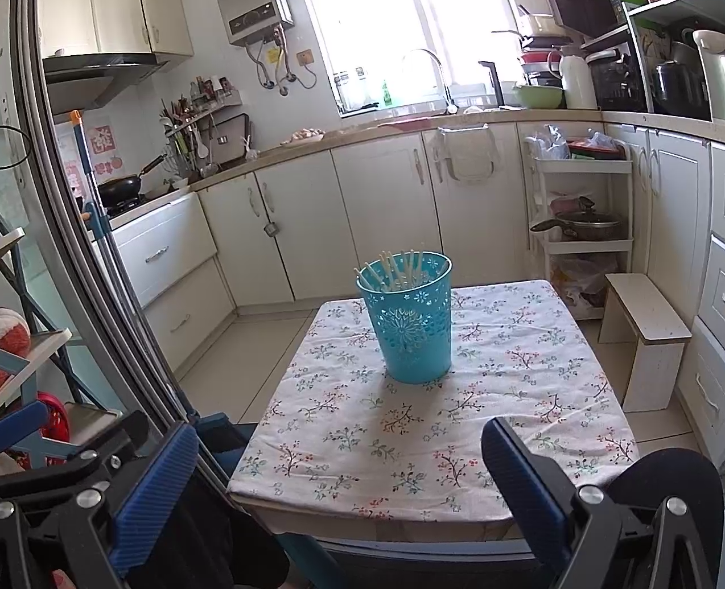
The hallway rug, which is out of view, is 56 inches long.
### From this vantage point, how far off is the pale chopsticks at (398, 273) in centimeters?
51.1 centimeters

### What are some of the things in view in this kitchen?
Table, basket, sticks, cabinets, stool, frying pans, faucet

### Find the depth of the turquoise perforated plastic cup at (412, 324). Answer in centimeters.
43.6 centimeters

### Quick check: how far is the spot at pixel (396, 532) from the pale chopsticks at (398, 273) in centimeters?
34.7 centimeters

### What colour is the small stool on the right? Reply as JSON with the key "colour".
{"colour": "white"}

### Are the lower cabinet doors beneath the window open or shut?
The cabinet doors beneath the window are shut.

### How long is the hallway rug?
The hallway rug is 56 inches long.

